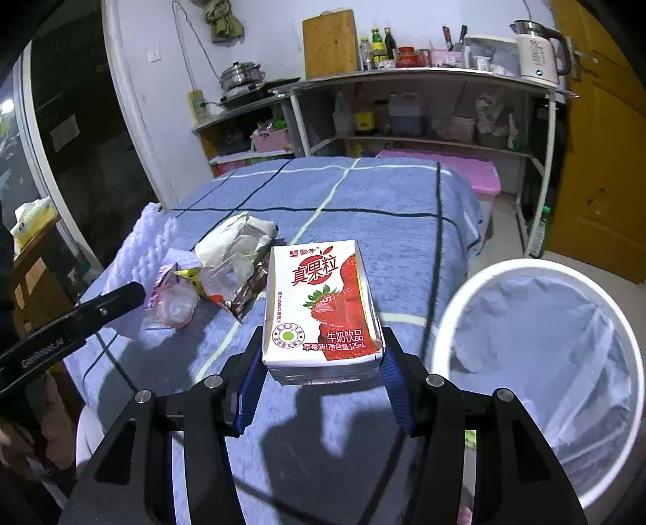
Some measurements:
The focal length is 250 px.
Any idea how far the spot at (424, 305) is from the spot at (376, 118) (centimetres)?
Roughly 111.0 centimetres
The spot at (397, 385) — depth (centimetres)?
Roughly 8.0 centimetres
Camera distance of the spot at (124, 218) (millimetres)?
Roughly 2173 millimetres
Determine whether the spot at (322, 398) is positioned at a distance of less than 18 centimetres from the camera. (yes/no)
Yes
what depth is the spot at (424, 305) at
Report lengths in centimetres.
Roughly 17.4 centimetres
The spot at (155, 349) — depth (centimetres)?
Roughly 19.3 centimetres
